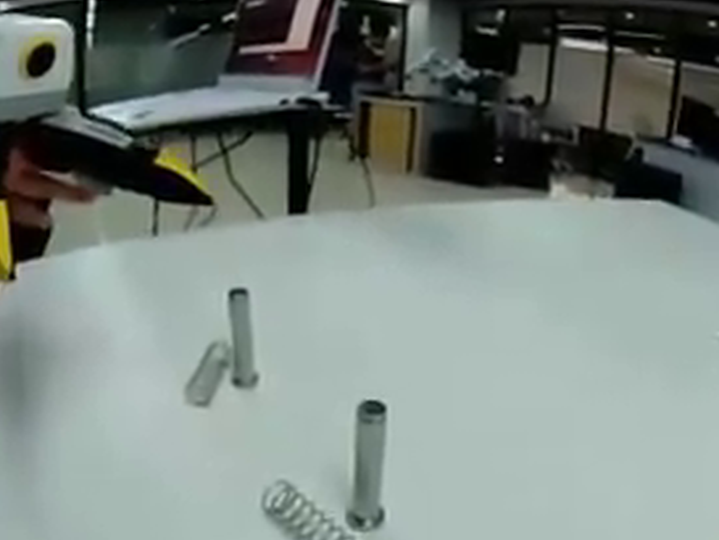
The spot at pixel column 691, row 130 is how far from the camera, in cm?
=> 426.3
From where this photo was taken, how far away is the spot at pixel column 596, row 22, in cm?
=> 479.9
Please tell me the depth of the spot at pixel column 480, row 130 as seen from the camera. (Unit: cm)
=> 512.3
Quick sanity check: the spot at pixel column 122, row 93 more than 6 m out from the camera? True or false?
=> False.
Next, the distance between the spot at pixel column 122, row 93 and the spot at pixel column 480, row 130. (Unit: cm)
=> 335.9
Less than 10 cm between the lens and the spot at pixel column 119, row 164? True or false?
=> False.
